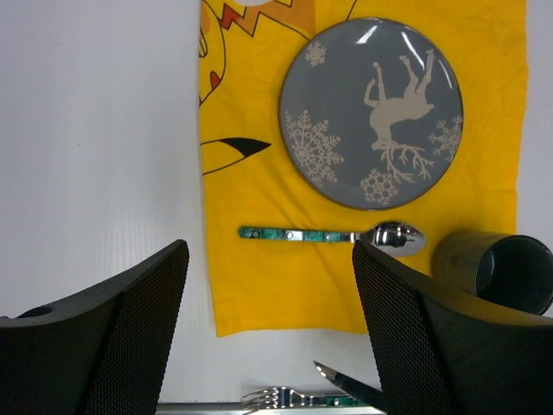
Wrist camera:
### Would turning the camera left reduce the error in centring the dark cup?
no

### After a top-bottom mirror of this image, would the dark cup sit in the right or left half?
right

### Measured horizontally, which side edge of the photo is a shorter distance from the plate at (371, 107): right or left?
right

